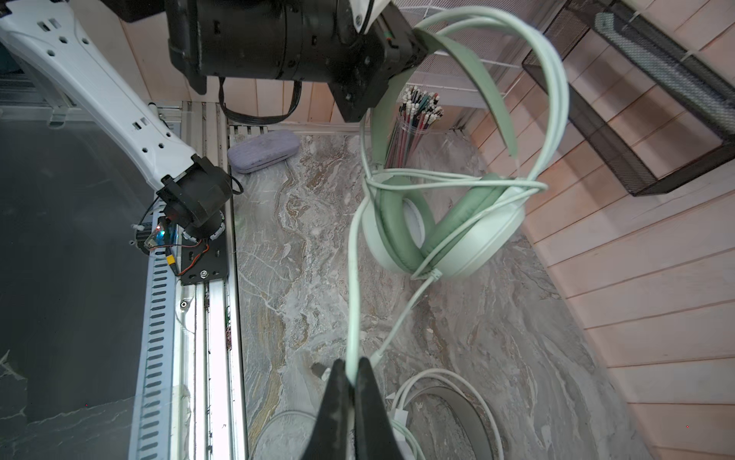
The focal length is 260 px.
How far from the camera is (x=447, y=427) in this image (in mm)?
419

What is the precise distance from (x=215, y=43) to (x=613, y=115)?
74.6 cm

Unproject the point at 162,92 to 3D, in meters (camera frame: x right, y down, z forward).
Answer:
(-0.415, -0.277, 0.574)

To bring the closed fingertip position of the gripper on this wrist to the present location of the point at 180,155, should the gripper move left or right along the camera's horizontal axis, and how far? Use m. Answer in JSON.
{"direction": "left", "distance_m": 0.221}

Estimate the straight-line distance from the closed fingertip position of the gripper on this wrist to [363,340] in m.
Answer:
0.382

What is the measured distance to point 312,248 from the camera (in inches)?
19.97

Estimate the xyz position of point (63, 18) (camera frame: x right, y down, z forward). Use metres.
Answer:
(-0.301, -0.204, 0.270)

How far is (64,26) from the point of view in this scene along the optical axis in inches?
10.65

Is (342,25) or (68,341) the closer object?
(342,25)

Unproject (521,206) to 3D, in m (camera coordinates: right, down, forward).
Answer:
(0.142, -0.015, 0.212)

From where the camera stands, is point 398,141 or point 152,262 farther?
point 398,141

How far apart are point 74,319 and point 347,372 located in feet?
1.595

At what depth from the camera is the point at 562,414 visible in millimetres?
477

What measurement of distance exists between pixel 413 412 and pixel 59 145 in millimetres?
771

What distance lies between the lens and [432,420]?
0.419 meters

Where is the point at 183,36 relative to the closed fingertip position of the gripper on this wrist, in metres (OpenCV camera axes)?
(-0.093, -0.150, 0.052)

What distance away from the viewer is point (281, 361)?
1.329 ft

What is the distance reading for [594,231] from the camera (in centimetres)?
57.9

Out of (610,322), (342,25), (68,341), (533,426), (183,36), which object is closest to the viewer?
(183,36)

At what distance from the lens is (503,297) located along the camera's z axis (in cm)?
56.6

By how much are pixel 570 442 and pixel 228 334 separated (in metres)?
0.620

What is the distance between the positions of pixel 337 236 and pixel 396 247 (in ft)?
0.960

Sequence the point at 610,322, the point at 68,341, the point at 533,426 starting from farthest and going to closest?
the point at 610,322 > the point at 533,426 > the point at 68,341

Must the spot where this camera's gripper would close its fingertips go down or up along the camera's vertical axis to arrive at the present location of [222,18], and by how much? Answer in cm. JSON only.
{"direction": "up", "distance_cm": 15.4}

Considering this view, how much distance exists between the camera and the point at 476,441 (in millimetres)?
420

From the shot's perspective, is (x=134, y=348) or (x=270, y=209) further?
(x=270, y=209)

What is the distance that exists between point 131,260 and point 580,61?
97.2 centimetres
